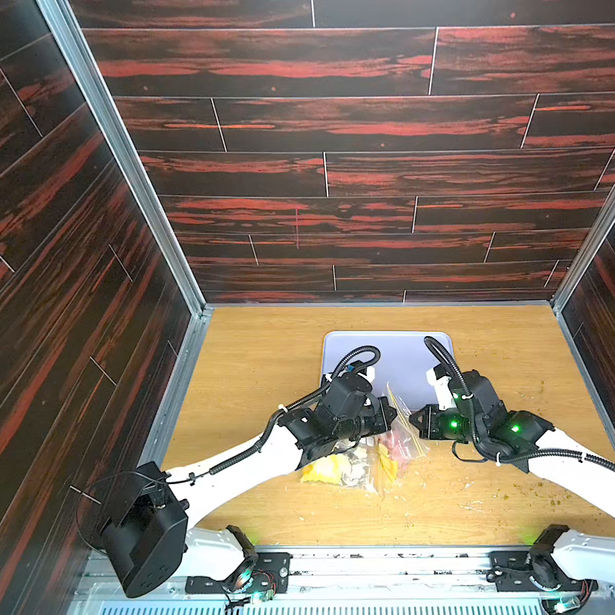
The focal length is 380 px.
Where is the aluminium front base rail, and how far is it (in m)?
(328, 580), 0.757 m
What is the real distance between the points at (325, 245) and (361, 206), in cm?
15.4
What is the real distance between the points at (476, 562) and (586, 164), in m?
0.94
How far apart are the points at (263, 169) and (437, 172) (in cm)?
41.3
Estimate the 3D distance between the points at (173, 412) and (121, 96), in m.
0.73
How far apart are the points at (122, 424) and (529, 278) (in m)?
1.19
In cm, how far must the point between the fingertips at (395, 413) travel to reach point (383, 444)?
9.0
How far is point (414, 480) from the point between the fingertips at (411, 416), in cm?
17.5
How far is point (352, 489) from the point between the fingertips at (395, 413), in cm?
20.9
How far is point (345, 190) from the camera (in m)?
0.93
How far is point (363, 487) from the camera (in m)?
0.83
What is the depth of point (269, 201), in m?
0.96
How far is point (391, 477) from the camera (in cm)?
86.1
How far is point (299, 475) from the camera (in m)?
0.85
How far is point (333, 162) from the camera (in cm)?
87.6
